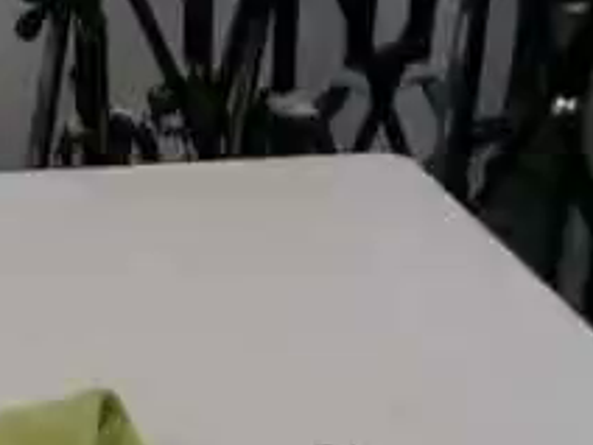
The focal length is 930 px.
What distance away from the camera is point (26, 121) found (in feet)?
5.265

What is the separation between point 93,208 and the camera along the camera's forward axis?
58.9cm

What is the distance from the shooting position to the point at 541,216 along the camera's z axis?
5.992ft

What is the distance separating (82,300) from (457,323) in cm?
18.8

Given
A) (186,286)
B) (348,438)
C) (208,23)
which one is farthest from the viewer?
(208,23)

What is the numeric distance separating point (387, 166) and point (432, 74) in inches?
34.58

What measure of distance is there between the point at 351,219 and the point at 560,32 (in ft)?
2.578

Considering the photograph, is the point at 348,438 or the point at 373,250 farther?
the point at 373,250

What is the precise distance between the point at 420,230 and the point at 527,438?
0.211 meters

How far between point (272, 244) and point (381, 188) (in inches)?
4.88

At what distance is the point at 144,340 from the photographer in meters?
0.439

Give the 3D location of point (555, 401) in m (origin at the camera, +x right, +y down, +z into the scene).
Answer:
(0.106, 0.076, 0.412)

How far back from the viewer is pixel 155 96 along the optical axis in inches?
48.49

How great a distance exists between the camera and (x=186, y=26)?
3.963ft

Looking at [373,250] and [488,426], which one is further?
[373,250]

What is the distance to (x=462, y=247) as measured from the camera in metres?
0.560

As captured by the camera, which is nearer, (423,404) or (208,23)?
(423,404)

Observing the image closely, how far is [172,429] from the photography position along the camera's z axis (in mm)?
373

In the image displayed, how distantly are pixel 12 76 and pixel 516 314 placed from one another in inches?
50.53

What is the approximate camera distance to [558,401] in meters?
0.412

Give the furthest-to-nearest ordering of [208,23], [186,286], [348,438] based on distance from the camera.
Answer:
[208,23] > [186,286] > [348,438]

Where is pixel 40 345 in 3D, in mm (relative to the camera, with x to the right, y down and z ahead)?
(-123, 59, 430)

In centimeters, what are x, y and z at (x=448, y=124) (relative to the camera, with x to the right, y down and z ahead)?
(19.0, -12.5, 127.2)
